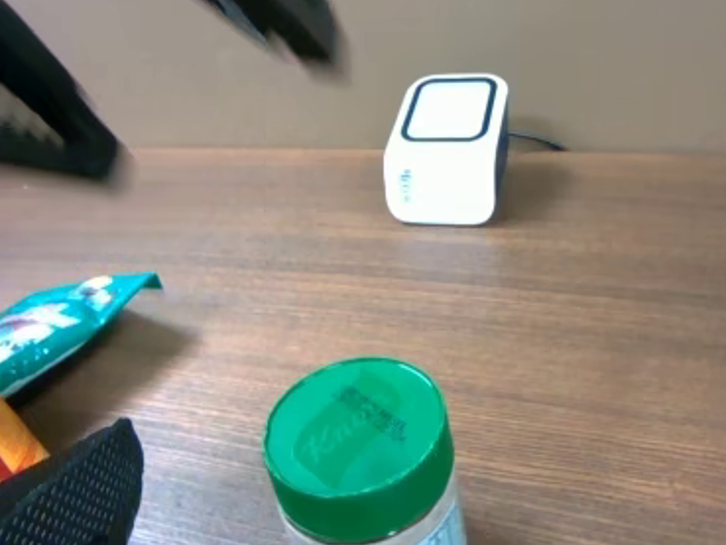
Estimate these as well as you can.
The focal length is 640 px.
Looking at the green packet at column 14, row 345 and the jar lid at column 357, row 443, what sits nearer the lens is the jar lid.
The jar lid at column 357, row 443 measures 6 cm across.
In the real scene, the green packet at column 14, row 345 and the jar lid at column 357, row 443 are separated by 25 cm, point to point.
